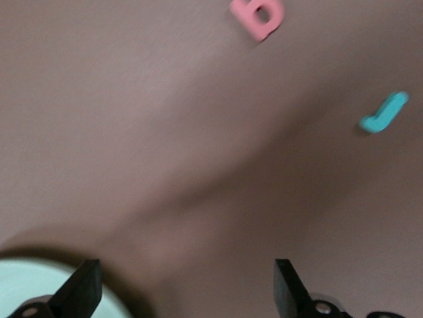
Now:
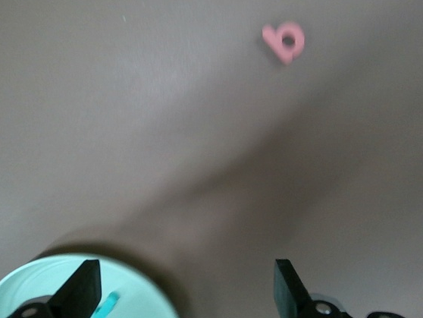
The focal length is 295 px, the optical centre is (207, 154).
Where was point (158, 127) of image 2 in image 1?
[114, 115]
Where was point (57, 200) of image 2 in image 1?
[3, 198]
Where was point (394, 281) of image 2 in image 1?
[386, 293]
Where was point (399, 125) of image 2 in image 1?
[395, 115]
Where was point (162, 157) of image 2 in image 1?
[119, 150]
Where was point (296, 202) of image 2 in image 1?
[274, 203]
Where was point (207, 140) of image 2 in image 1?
[170, 130]
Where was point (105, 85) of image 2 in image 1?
[51, 66]
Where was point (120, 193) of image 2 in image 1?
[73, 190]
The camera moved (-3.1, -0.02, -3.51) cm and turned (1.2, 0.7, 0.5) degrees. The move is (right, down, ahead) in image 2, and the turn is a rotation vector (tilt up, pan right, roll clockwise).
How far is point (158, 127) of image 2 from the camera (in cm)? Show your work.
Match in image 1: (114, 115)
Lens distortion: small
With the camera's turn undone = (114, 115) rotated by (-1.2, -0.7, -0.5) degrees = (110, 122)
Disparity in x = 110 - 158 = -48 px
Pixels from centre = 110 - 207 = -97 px
Depth = (focal length * move right - pixels from centre * move ahead) / disparity = (295 * (-3.1) - (-97) * (-3.51)) / (-48) = (-914.5 - 340.47) / (-48) = -1254.97 / (-48) = 26.1 cm
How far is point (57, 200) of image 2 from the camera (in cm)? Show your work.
Match in image 1: (3, 198)
Lens distortion: small
With the camera's turn undone = (3, 198) rotated by (-1.2, -0.7, -0.5) degrees = (-3, 207)
Disparity in x = -3 - 57 = -60 px
Pixels from centre = -3 - 207 = -210 px
Depth = (focal length * move right - pixels from centre * move ahead) / disparity = (295 * (-3.1) - (-210) * (-3.51)) / (-60) = (-914.5 - 737.1) / (-60) = -1651.6 / (-60) = 27.5 cm
